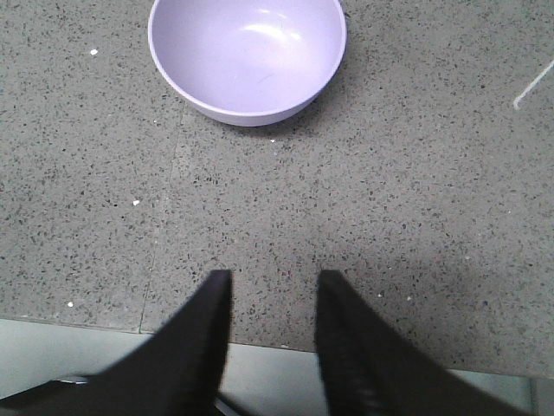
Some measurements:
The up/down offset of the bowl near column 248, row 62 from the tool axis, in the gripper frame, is 46 millimetres up.
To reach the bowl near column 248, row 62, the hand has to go left.
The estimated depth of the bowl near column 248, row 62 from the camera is 340 millimetres.
